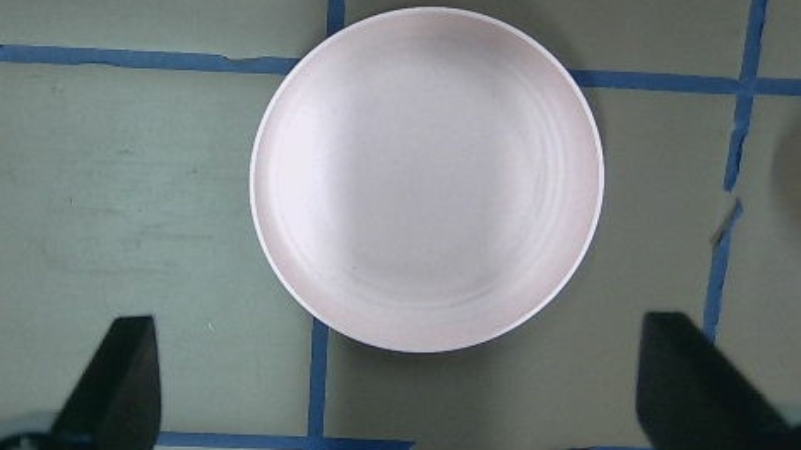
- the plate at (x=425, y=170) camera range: 0.47 meters
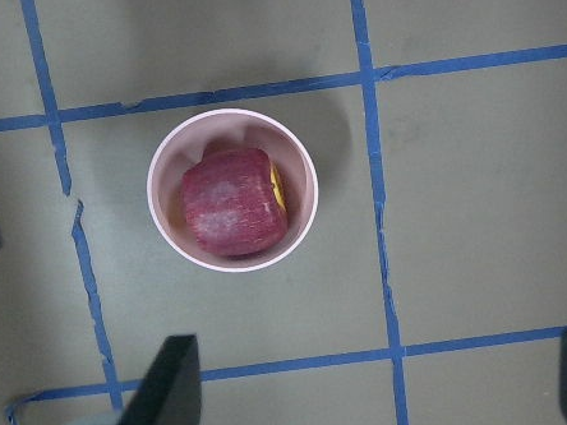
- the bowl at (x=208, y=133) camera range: 0.46 meters
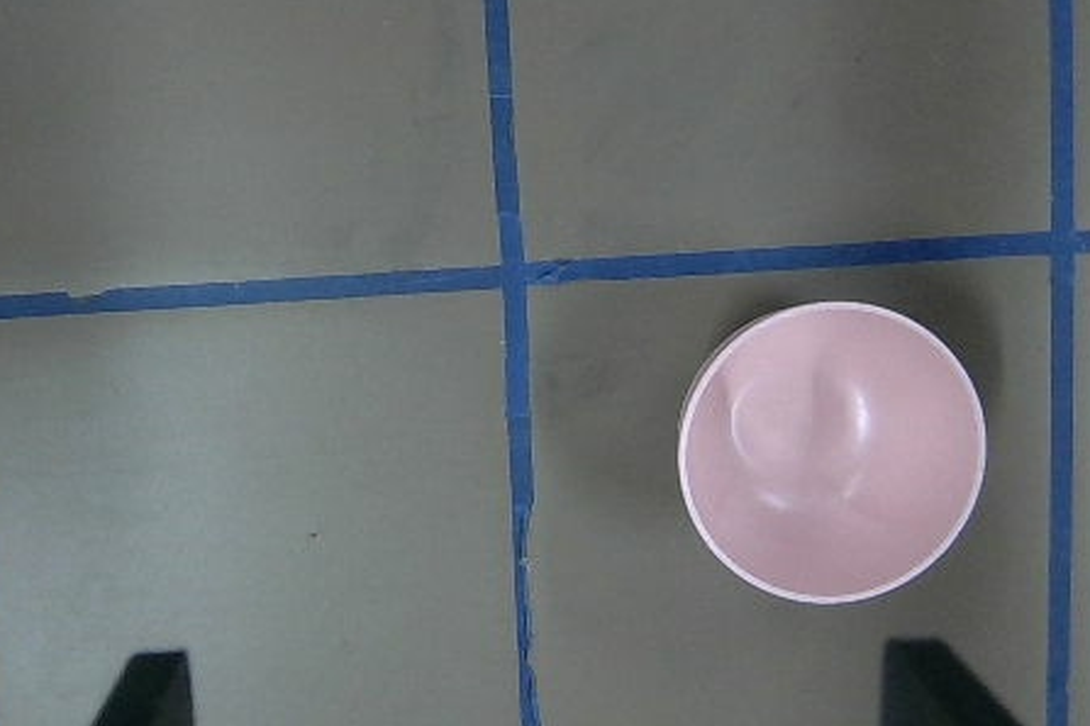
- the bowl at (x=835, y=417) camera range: 0.48 meters
